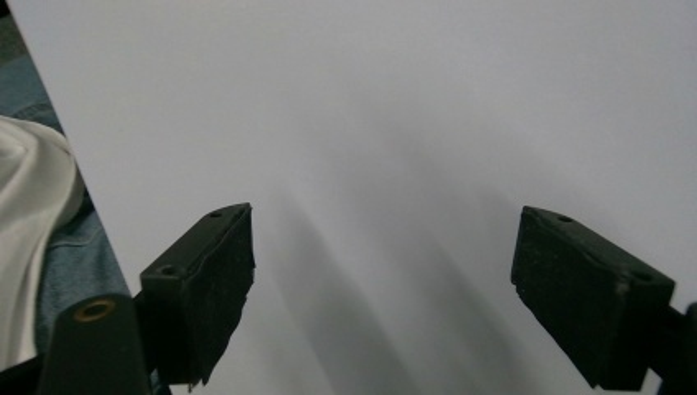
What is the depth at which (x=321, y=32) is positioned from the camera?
17.3 cm

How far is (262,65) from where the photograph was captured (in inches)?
6.60

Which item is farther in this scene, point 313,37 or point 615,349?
point 313,37

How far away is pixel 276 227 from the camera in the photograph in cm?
13.4

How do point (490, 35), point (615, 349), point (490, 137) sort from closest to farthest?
1. point (615, 349)
2. point (490, 137)
3. point (490, 35)

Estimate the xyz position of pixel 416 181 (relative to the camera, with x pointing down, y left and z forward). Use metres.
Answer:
(-0.006, -0.026, 0.136)

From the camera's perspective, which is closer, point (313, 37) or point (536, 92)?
point (536, 92)

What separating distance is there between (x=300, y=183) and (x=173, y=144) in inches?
2.41

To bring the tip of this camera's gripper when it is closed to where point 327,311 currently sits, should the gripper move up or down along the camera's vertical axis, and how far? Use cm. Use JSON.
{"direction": "down", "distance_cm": 3.2}

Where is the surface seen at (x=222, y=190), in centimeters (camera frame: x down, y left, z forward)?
(-0.3, 5.0, 14.2)

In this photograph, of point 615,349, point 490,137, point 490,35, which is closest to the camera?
point 615,349

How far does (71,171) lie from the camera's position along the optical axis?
0.867 ft

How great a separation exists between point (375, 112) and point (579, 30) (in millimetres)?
100

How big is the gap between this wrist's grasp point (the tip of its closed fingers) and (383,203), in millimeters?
23

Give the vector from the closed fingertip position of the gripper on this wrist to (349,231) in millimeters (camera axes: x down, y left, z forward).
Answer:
(6, 8, 19)

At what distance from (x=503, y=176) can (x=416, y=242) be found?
4.2cm

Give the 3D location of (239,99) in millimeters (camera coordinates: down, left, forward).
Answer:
(-44, 49, 161)

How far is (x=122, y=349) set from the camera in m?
0.049

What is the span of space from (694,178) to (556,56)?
0.069 meters

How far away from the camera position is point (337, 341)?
117mm

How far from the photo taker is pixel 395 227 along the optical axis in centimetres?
13.0

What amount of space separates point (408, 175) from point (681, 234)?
93 millimetres

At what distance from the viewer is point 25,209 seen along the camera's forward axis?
0.236 meters

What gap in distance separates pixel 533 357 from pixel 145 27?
0.226m

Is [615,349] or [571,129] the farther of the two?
[571,129]

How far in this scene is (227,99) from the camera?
16.2cm

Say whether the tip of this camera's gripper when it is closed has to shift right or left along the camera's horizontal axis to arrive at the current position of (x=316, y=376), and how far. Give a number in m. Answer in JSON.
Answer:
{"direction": "left", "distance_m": 0.019}
